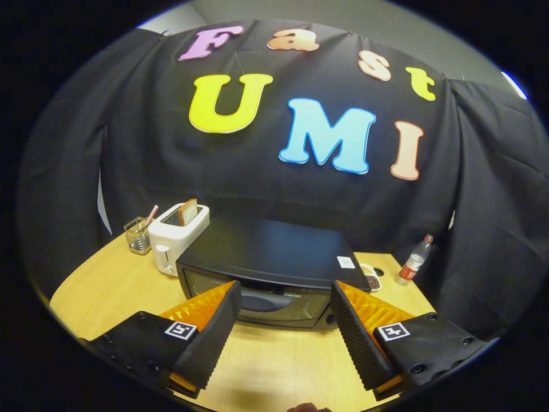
I'm trying to figure out if the spot at 238,222 or the spot at 371,223 is closer to the camera. Which? spot at 238,222
100mm: is the spot at 191,278 farther than that from the camera? Return a boolean. true
Camera distance of the spot at 371,221? (in mm) A rough figure will do. 760
I'd like the distance from the camera to the spot at 277,121. (in mm) A rough figure will do. 636
Please determine how far apart the spot at 371,221 and the spot at 238,222 are. (in mm) A rough figure will do. 623
Range to the spot at 391,111? (in mm) A rough figure will do. 592
Find the distance between the spot at 366,215 and the camera. (in mm) A rough figure will do. 752
